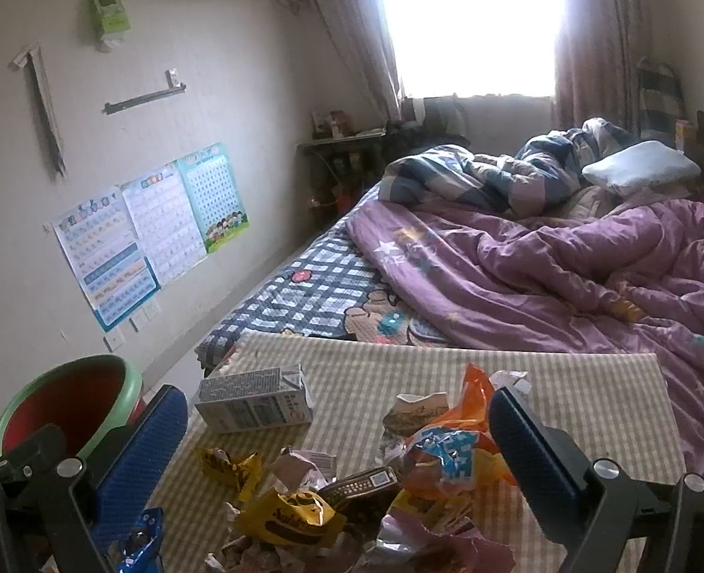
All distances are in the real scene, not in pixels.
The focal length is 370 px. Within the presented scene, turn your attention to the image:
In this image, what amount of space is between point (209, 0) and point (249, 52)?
1.573 ft

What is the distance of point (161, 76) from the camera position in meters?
1.49

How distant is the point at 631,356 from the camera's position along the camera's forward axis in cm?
31.2

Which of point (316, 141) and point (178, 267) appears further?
point (316, 141)

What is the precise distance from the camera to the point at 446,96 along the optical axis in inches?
92.23

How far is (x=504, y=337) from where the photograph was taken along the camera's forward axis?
2.624ft

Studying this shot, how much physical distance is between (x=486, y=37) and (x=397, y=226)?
5.781 feet

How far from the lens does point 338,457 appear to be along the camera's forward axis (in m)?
0.30

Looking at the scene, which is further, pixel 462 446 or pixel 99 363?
pixel 99 363

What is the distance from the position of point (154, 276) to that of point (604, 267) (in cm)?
183.5

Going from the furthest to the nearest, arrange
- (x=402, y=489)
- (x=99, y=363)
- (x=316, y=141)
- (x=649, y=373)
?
(x=316, y=141)
(x=99, y=363)
(x=649, y=373)
(x=402, y=489)

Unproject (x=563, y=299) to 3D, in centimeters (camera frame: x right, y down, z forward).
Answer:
(54.9, 3.4, 85.3)

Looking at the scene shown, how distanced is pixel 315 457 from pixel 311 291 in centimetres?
90.7

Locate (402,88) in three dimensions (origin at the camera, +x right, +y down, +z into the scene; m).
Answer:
(0.376, -1.441, 2.428)

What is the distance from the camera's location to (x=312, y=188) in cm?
282.5

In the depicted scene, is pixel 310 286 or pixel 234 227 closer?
pixel 310 286

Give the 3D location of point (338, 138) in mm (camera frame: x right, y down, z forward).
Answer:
(-94, -1112, 2640)

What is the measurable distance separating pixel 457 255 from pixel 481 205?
377 mm

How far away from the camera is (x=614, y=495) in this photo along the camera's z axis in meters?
0.05

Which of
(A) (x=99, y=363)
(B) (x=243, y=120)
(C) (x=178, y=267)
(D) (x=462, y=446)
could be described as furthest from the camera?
(B) (x=243, y=120)

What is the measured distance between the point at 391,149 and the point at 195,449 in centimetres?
243.3

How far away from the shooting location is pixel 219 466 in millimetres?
288

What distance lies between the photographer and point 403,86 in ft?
8.02
